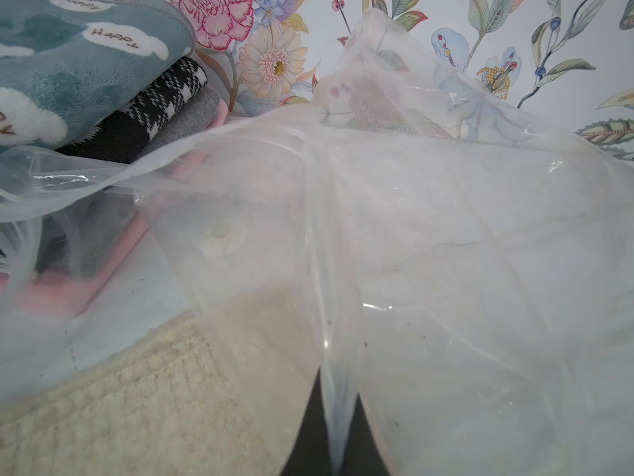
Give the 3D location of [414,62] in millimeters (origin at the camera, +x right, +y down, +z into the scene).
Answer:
(158, -264, 410)

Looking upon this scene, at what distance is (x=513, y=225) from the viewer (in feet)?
0.98

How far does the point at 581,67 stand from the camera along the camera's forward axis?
1.155 ft

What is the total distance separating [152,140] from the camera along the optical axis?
1.109 ft

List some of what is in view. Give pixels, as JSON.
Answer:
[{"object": "vacuum bag", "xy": [435, 246]}]

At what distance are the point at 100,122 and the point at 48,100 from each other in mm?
55

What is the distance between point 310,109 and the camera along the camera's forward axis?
1.482 ft

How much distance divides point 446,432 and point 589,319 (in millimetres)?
169

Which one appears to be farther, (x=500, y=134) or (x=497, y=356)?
(x=500, y=134)

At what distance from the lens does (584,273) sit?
9.97 inches

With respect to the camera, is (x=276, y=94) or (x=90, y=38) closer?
(x=90, y=38)

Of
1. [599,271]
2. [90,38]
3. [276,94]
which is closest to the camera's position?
[599,271]

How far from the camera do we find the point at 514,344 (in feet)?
0.71

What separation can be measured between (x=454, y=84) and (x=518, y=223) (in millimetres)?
246

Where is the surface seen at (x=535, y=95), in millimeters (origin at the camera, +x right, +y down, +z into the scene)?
(346, -210, 391)

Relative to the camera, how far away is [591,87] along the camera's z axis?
1.190 ft

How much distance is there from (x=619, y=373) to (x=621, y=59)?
1.310 feet

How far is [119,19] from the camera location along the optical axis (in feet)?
1.03
